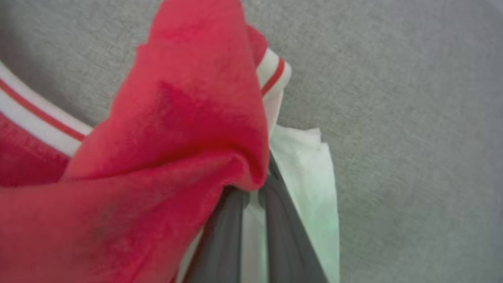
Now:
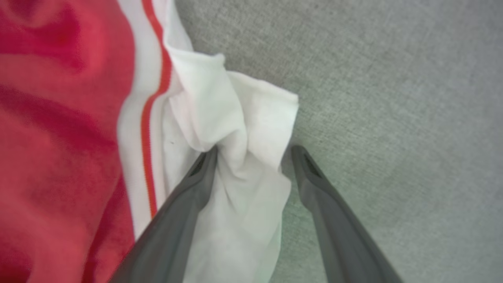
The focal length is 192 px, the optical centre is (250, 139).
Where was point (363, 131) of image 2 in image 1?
[385, 152]
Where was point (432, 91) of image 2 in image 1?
[433, 118]
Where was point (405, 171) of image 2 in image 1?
[425, 191]
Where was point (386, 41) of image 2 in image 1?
[392, 79]
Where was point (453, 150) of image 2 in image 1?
[460, 170]
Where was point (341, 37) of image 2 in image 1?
[359, 75]
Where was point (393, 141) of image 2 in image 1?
[410, 162]
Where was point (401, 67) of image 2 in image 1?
[406, 99]
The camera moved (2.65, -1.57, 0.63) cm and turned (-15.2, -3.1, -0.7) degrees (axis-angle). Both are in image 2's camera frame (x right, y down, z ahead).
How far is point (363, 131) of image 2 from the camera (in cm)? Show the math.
Match in image 1: (385, 152)
Lens distortion: small
Corrected for the turn = (385, 152) rotated by (15.2, 3.1, 0.7) degrees = (404, 102)
Disparity in x = 404 - 363 = 41 px
Pixels from centre = 404 - 250 = 154 px
Depth = (focal length * move right - pixels from centre * move ahead) / disparity = (192 * 2.65 - 154 * 0.63) / 41 = (508.8 - 97.02) / 41 = 411.78 / 41 = 10.0 cm
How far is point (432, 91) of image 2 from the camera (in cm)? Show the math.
Match in image 1: (433, 118)
Lens distortion: too large to triangulate
Depth by eye ~ 9.7 cm
